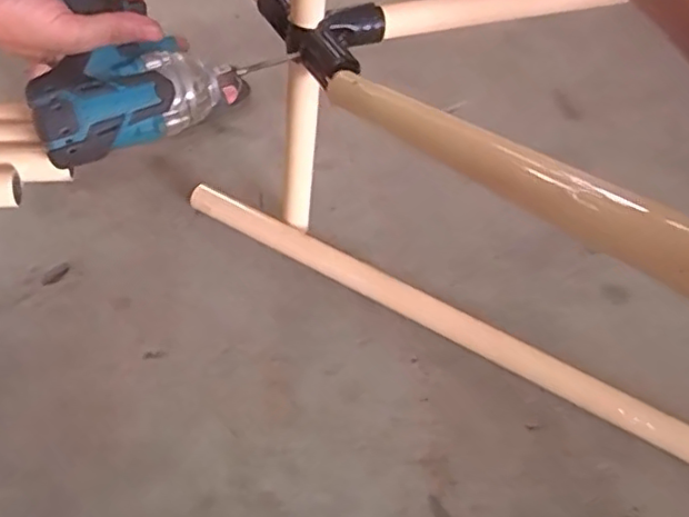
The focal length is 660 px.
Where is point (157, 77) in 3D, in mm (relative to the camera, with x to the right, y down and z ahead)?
(-130, -126, 453)

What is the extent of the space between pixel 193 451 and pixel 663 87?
0.803m

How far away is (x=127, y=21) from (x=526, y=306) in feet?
1.446

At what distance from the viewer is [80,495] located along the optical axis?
48.1 cm

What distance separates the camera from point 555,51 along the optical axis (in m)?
1.009

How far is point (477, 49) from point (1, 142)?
29.35 inches

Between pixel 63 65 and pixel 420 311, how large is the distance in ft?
1.208

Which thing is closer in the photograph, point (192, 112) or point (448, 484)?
point (192, 112)

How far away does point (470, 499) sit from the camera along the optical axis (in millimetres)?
522

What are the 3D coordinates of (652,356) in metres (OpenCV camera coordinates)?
(0.295, 0.094, 0.661)

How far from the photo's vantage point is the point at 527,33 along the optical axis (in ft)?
3.354

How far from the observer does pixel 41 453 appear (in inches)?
19.58

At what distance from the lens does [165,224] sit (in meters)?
0.675

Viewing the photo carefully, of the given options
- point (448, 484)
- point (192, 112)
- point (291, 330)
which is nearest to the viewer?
point (192, 112)

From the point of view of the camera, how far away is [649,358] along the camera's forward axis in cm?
66.3

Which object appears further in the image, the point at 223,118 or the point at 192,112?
the point at 223,118

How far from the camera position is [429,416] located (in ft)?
1.863

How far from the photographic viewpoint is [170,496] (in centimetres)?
49.3

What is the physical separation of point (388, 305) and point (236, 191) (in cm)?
21.1

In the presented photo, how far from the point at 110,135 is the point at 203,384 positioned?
22.3 centimetres

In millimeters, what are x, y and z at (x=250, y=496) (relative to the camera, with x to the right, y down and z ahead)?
(-72, 180, 501)

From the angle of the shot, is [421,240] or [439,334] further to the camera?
[421,240]

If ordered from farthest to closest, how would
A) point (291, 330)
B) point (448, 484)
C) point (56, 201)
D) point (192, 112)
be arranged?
point (56, 201) → point (291, 330) → point (448, 484) → point (192, 112)
